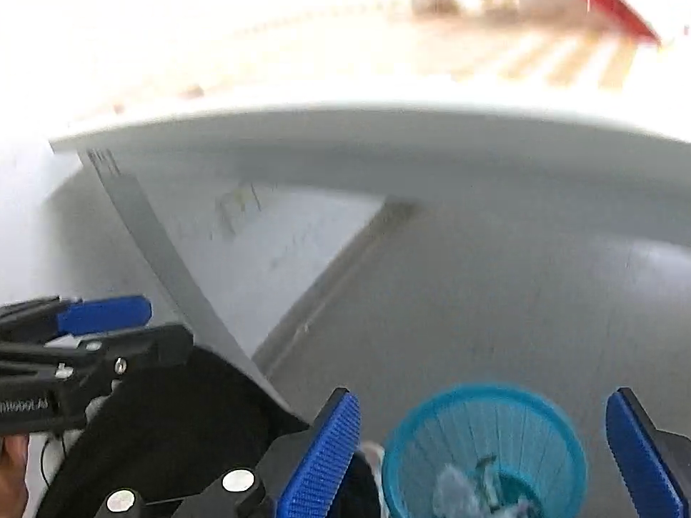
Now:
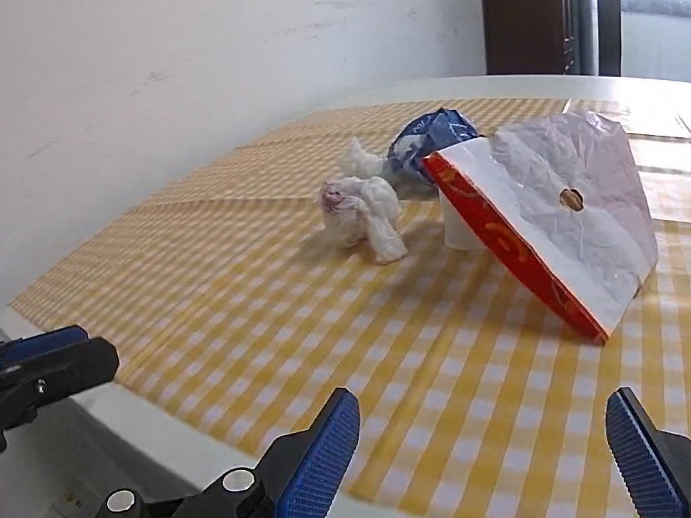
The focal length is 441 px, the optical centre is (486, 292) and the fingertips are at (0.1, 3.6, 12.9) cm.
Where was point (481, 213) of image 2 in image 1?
out of view
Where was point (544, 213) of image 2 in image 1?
out of view
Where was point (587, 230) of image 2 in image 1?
out of view
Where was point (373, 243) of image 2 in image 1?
[455, 0]
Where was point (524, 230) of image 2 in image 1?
out of view
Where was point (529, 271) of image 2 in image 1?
out of view
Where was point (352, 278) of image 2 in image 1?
[436, 26]
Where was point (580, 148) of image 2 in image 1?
out of view
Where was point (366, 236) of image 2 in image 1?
out of view
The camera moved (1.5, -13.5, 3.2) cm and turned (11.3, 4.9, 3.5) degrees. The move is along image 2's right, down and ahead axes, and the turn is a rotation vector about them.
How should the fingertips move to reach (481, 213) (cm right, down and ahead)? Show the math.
In image 1: out of view, so can't triangulate
Estimated depth: about 23.4 cm
Right of the camera = (x - centre x) * depth / focal length = (481 - 486) * 23.4 / 441 = -0.3 cm
Down from the camera = (y - centre y) * depth / focal length = (213 - 292) * 23.4 / 441 = -4.2 cm
Offset = (right, down, depth) - fingertips = (-0.3, -4.2, 23.4) - (0.1, 3.6, 12.9) = (-0.4, -7.8, 10.5) cm
Between the fingers? no
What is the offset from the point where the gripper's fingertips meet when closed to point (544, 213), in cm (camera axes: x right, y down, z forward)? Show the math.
In image 1: out of view, so can't triangulate
Estimated depth: about 23.9 cm
Right of the camera = (x - centre x) * depth / focal length = (544 - 486) * 23.9 / 441 = 3.1 cm
Down from the camera = (y - centre y) * depth / focal length = (213 - 292) * 23.9 / 441 = -4.3 cm
Offset = (right, down, depth) - fingertips = (3.1, -4.3, 23.9) - (0.1, 3.6, 12.9) = (3.0, -7.9, 11.0) cm
Between the fingers? no
